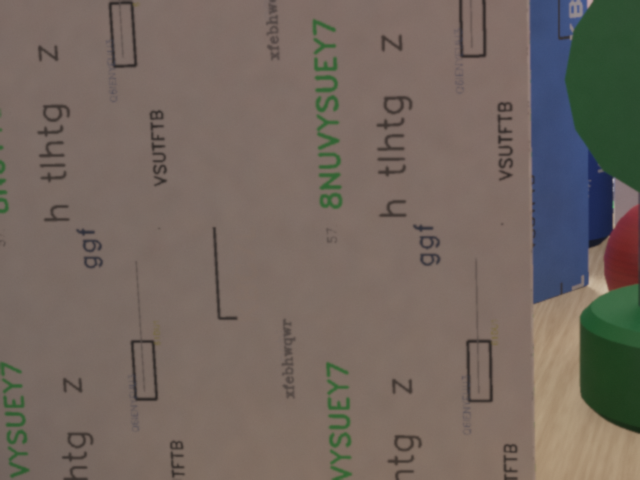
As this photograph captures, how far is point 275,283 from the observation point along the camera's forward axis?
1.338 ft

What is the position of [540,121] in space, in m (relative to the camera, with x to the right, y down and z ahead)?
(0.098, -0.053, 0.676)

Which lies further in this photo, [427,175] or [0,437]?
[0,437]

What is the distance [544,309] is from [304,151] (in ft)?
0.995

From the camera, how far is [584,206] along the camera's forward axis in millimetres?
710

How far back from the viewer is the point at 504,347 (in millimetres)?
402

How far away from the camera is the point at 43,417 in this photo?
1.395 feet

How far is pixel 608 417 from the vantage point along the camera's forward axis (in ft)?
1.686

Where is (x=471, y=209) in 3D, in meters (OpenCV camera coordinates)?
(0.039, -0.008, 0.396)

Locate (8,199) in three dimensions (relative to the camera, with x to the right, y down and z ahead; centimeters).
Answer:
(-8.4, -1.1, 41.4)

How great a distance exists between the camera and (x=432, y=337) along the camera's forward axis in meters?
0.404

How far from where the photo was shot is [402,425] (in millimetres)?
410

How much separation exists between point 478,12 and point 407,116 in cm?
3.2

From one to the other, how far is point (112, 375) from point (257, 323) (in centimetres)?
4.4

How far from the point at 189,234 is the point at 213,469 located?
66mm

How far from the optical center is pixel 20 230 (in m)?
0.415

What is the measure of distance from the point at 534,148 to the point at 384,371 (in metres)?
0.288

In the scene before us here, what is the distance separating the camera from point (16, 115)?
0.409 m

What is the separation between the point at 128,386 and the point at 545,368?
0.718 ft

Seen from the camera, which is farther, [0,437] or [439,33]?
[0,437]
